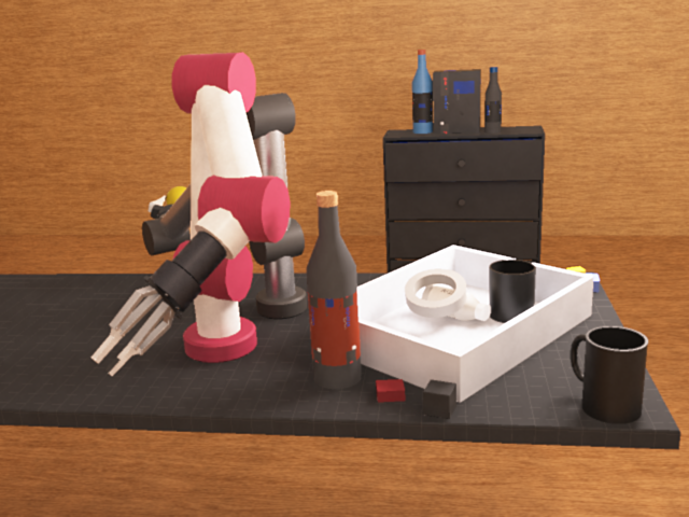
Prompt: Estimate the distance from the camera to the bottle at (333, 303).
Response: Roughly 43.8 inches.

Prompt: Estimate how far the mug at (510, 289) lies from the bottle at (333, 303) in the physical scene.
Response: Roughly 14.8 inches.

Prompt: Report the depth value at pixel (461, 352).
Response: Roughly 43.0 inches.

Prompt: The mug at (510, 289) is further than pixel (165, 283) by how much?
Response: Roughly 12.0 inches.

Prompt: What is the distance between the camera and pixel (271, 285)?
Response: Roughly 56.0 inches.

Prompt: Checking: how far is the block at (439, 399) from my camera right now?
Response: Roughly 41.7 inches.

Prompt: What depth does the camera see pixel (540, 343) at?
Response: Roughly 49.4 inches.

